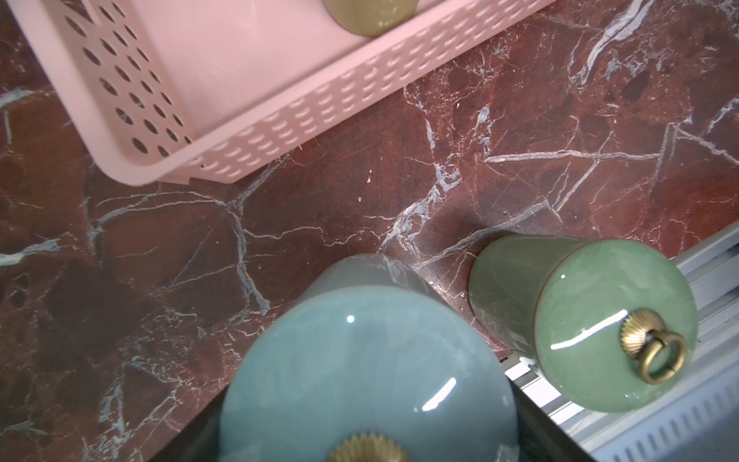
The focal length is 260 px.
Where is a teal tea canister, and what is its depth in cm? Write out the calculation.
Location: (368, 360)
Edges: (244, 357), (496, 357)
Size in the image = 496 − 244 = 252 px
Actual size ≈ 6.5 cm
Distance = focal length × actual size ÷ size in the image = 260 × 6.5 ÷ 252 = 6.7 cm
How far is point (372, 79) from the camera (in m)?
0.15
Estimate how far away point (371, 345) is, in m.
0.06
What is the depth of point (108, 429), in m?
0.20
